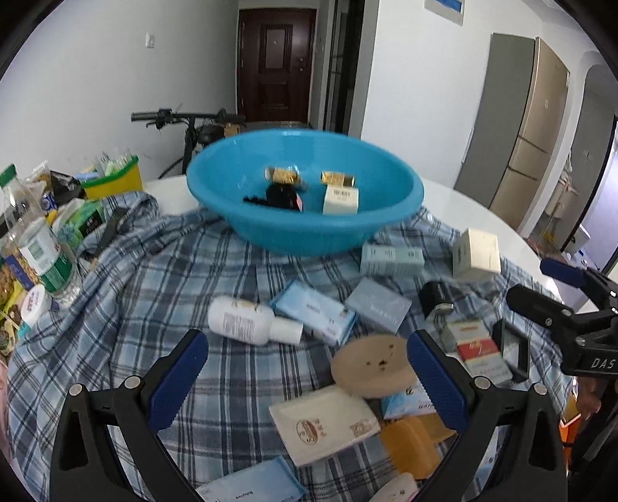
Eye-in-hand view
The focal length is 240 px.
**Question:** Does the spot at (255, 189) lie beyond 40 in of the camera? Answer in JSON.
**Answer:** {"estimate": false}

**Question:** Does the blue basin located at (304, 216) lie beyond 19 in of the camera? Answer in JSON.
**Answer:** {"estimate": false}

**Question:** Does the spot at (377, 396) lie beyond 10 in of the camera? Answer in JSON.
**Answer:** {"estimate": false}

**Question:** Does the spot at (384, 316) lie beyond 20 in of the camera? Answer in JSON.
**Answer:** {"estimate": false}

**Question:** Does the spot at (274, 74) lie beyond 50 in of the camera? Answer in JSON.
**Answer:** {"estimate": true}

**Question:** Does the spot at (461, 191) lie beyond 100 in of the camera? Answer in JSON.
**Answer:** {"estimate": false}

